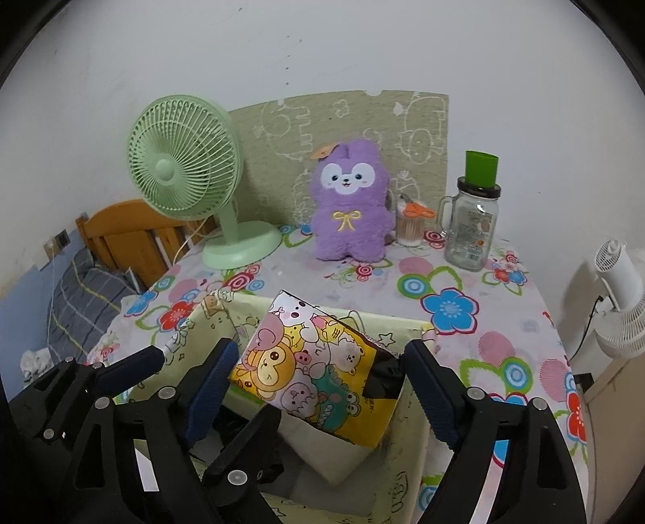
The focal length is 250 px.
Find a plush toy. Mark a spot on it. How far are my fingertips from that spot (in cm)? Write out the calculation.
Where the fingertips would meet: pixel (322, 344), depth ≈ 12.9 cm
Plush toy: pixel (352, 221), depth ≈ 37.6 cm
Ahead = object depth - fingertip depth = 37.6 - 12.9 = 24.7 cm
Right of the fingertips ≈ 4.9 cm
Down from the fingertips ≈ -12.2 cm
Distance = √(ahead² + right² + down²) = √(24.7² + 4.9² + (-12.2)²) = 28.0 cm
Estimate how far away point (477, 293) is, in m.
0.311
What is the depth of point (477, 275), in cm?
34.2
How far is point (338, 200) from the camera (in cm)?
38.0
